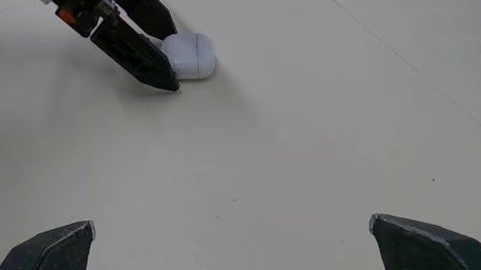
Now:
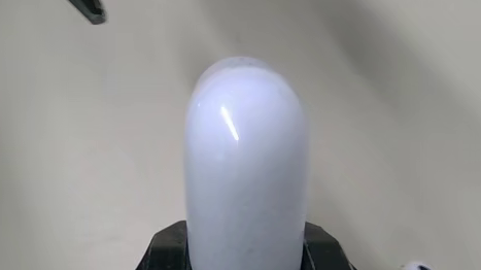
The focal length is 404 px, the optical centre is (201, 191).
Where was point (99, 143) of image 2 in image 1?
[104, 197]
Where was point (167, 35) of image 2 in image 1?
[175, 128]
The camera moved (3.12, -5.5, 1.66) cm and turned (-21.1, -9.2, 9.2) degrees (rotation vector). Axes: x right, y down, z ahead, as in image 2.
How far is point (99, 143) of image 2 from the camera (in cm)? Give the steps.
Same point in image 1: (104, 197)
Lens distortion: small
With the camera's turn undone = (104, 197) rotated by (21.1, 9.2, -9.2) degrees = (157, 55)
Parallax in y = 55 − 143 = -88 px
Pixels from centre = 55 − 191 = -136 px
Depth = (focal length × move down − pixels from centre × move ahead) / parallax = (404 × (-5.5) − (-136) × 1.66) / (-88) = (-2222 − (-225.76)) / (-88) = -1996.24 / (-88) = 22.7 cm
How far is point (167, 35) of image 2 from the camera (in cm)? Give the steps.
Same point in image 1: (175, 128)
Lens distortion: small
With the camera's turn undone = (175, 128) rotated by (21.1, 9.2, -9.2) degrees = (217, -41)
Parallax in y = -41 − 35 = -76 px
Pixels from centre = -41 − 191 = -232 px
Depth = (focal length × move down − pixels from centre × move ahead) / parallax = (404 × (-5.5) − (-232) × 1.66) / (-76) = (-2222 − (-385.12)) / (-76) = -1836.88 / (-76) = 24.2 cm
